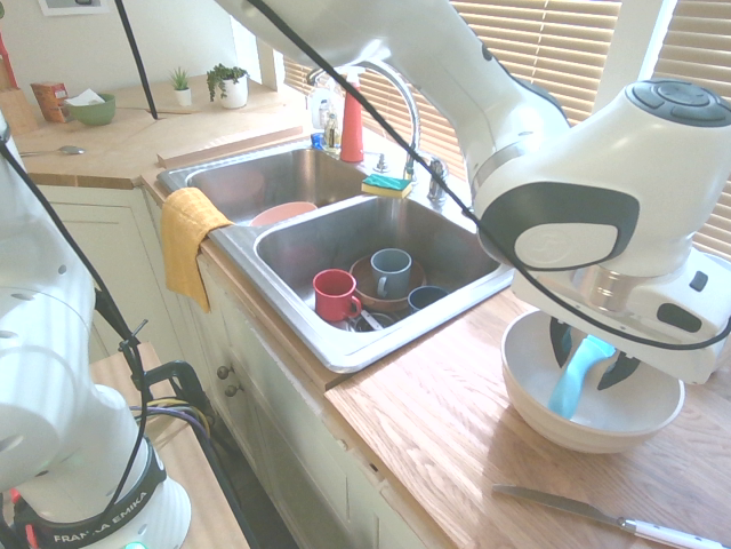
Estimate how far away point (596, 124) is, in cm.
30.3
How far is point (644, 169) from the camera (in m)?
0.293
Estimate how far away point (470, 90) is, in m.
0.371
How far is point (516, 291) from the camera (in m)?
0.504
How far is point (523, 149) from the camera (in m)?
0.328
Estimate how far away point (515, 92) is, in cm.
37.5
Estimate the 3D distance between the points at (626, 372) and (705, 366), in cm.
9.2
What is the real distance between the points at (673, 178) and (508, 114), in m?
0.132
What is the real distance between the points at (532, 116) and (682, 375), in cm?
27.5
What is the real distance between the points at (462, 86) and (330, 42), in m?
0.163
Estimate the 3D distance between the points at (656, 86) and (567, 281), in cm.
19.7
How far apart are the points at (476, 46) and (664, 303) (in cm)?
25.3
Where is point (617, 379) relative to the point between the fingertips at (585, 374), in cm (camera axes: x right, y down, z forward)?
0.9, -0.7, -5.2
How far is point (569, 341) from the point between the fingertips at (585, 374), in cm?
5.8
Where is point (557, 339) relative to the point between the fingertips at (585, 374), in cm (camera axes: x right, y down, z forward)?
-4.2, -4.6, -2.2
